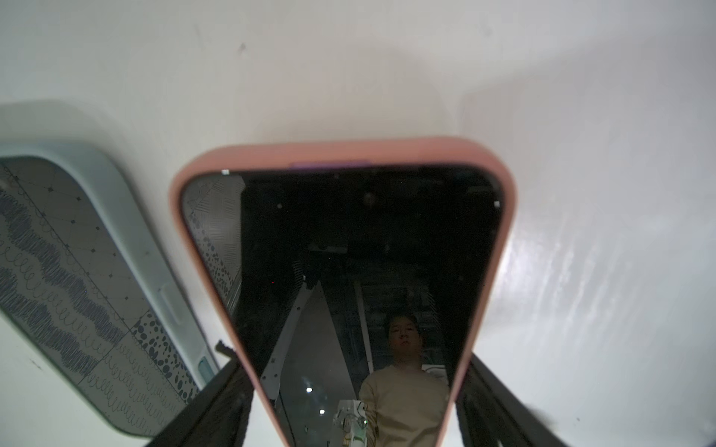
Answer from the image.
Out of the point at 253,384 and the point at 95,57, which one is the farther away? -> It would be the point at 253,384.
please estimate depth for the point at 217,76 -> About 0.061 metres from the camera.
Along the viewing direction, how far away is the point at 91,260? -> The camera is 0.084 metres from the point at 91,260.
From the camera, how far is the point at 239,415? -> Roughly 0.083 metres.
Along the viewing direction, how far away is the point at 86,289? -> Roughly 0.092 metres from the viewpoint.
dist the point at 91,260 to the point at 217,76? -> ~0.076 metres
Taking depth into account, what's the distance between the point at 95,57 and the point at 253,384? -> Approximately 0.100 metres.
